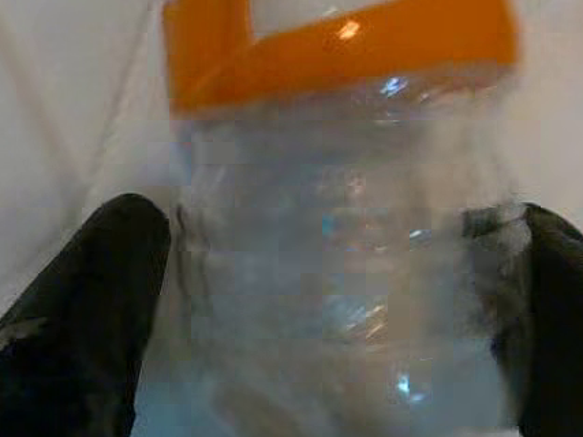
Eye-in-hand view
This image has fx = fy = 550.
- How far do you reckon the spot at pixel (355, 320) is from the spot at pixel (576, 116) in centimetres?
= 8.2
- How far away does the spot at pixel (355, 320) sit from the point where this was shot in centimetres?
= 7.7
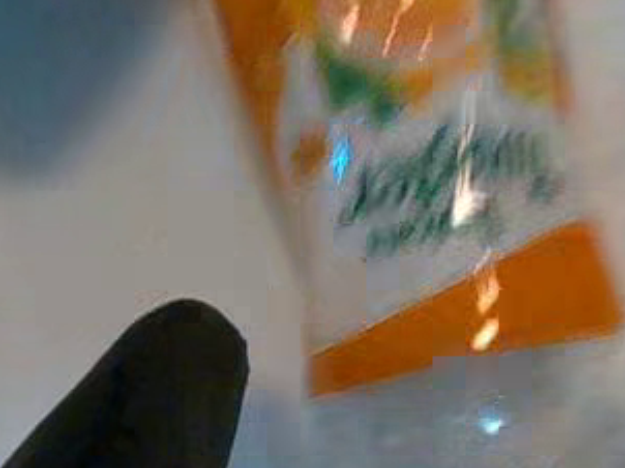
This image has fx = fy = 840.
- How far do you reckon the spot at pixel (367, 172) is from the spot at pixel (485, 201) in centimetres?
= 1.8
- How far away does the spot at pixel (108, 278) sit from the point where this was shot in centimetres?
= 16.7
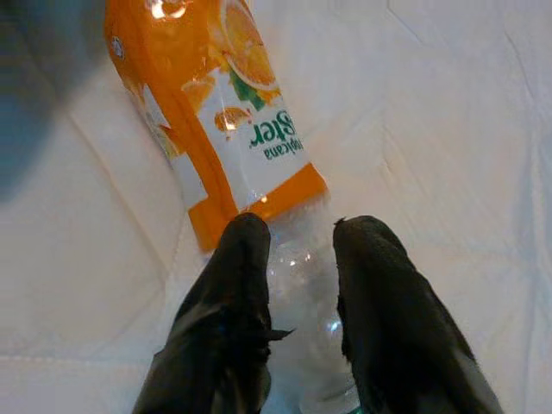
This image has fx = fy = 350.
- How far do you reckon the spot at pixel (41, 130) is from the spot at pixel (345, 129) in centimetres?
= 14.5
- How far away does the spot at pixel (521, 363) sit from the point where this was shot in centimetres?
= 17.7
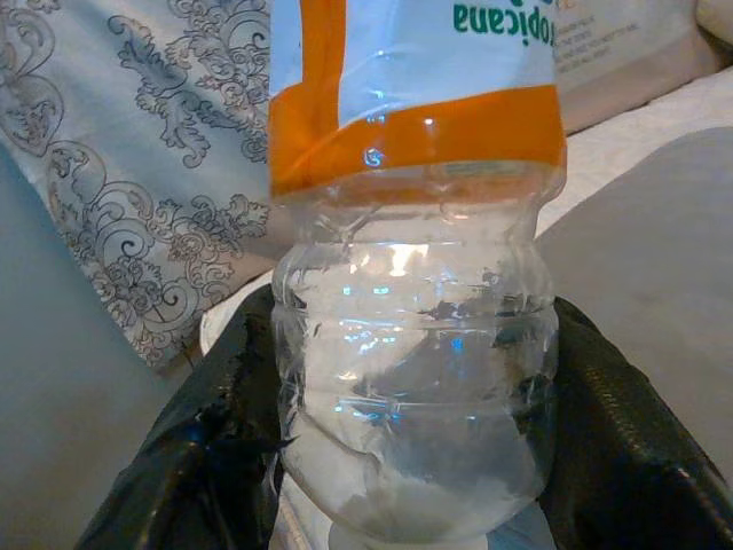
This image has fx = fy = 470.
- How far do you reckon the spot at pixel (505, 448) is from the spot at pixel (400, 20) in centimetres?
= 6.3
- How far away does the spot at pixel (400, 20) sit from the point where this was shot in centimetres?
= 6.3
